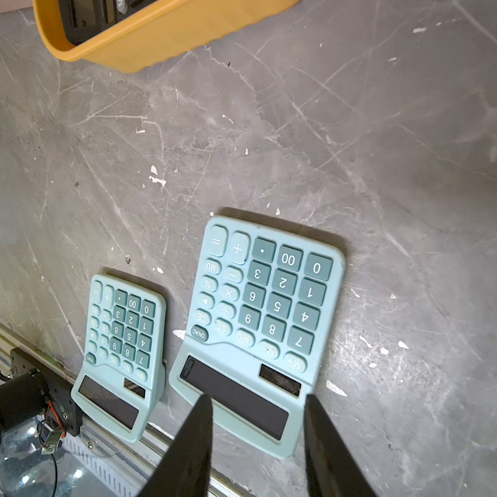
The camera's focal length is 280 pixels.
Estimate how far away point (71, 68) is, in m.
0.328
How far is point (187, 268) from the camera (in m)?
0.277
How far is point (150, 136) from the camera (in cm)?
27.9
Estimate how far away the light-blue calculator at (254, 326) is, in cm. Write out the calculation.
Physical size ≈ 14.8 cm
Edges: (229, 431), (279, 230)
Size in the image = √((279 - 229)² + (431 - 230)²) = 207 px
Distance from the camera = focal length × physical size / size in the image = 280 × 14.8 / 207 = 20.0 cm
